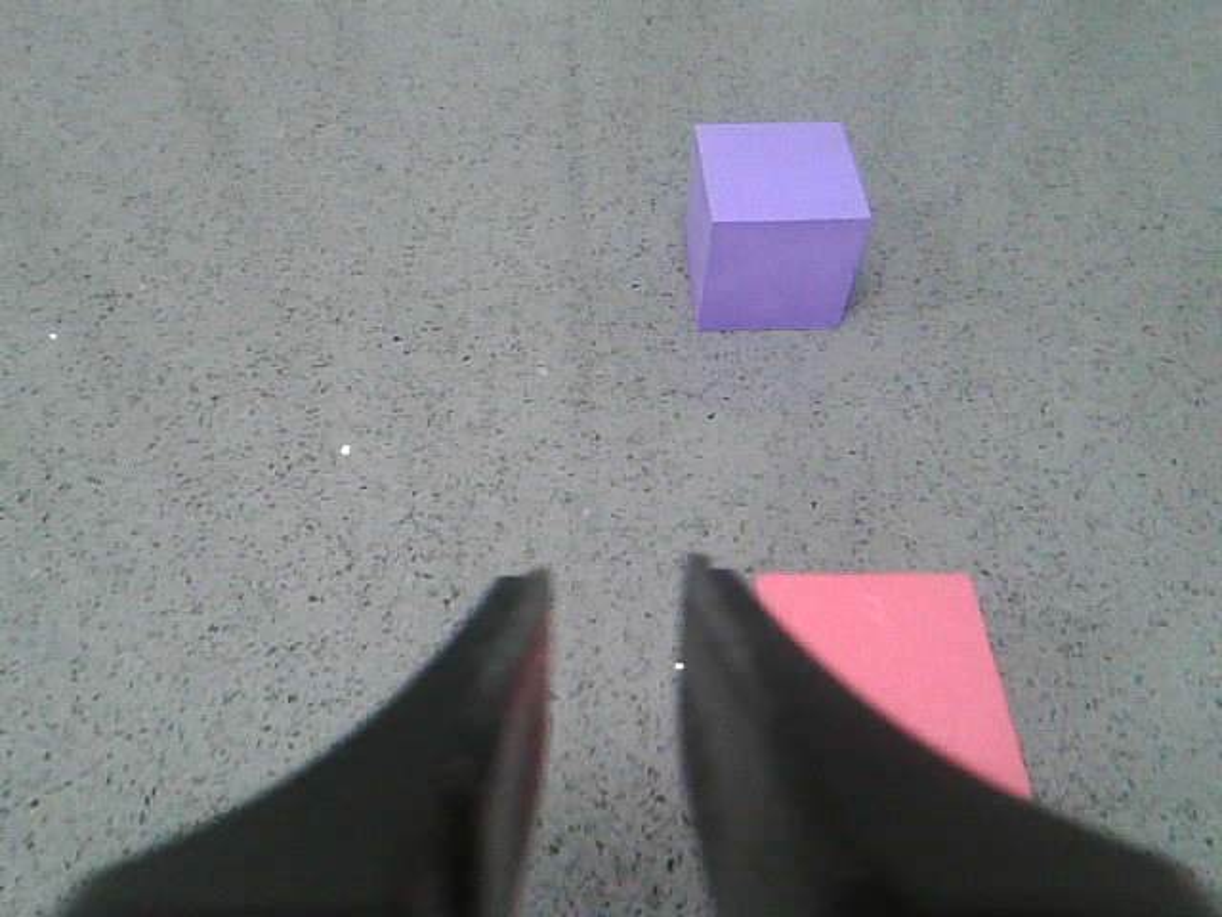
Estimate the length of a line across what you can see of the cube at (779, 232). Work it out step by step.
True size ≈ 8.4 cm
Opposite edges: (779, 123), (779, 327)
Size in pixels = 327 - 123 = 204 px
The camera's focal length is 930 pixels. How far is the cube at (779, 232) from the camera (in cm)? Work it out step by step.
Depth = focal length * true size / size in pixels = 930 * 8.4 / 204 = 38.3 cm
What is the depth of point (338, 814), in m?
0.066
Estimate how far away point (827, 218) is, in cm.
35.3
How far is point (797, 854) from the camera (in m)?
0.077
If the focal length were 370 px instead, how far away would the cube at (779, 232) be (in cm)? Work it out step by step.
Depth = focal length * true size / size in pixels = 370 * 8.4 / 204 = 15.2 cm
